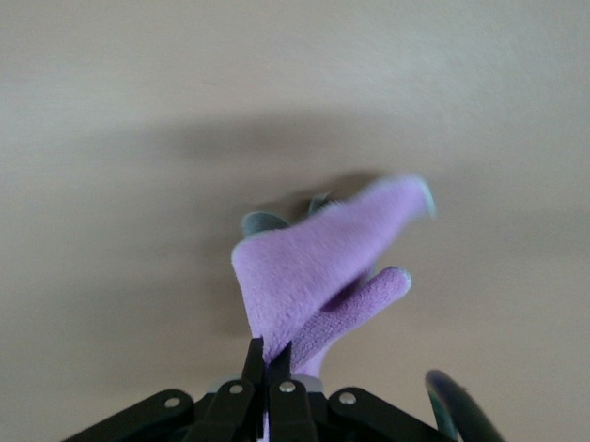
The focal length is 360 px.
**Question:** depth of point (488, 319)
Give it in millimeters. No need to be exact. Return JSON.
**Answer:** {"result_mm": 317}

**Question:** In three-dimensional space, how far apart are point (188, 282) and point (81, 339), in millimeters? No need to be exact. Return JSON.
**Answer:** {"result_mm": 142}

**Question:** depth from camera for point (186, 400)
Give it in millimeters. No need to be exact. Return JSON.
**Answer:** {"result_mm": 110}

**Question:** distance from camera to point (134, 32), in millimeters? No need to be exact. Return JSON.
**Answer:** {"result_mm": 279}

